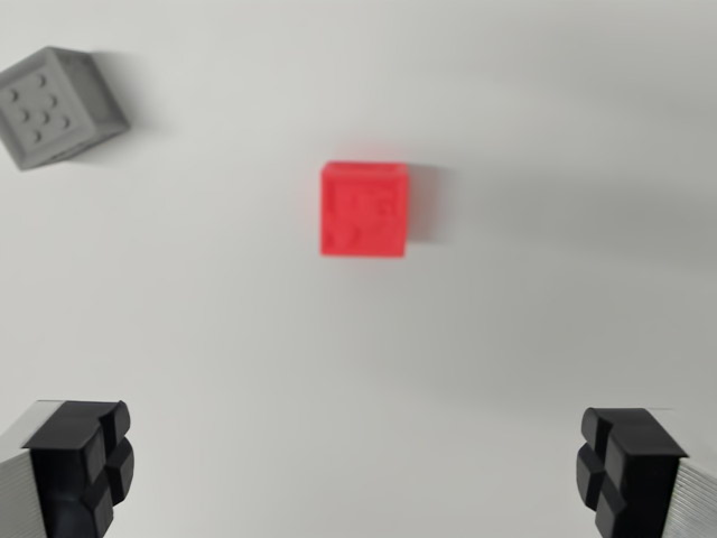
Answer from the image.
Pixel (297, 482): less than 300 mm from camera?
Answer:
nope
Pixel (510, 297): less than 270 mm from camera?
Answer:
nope
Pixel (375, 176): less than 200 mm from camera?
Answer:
nope
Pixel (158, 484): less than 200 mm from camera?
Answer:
nope
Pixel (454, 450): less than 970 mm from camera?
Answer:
yep
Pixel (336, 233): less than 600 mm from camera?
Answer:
yep
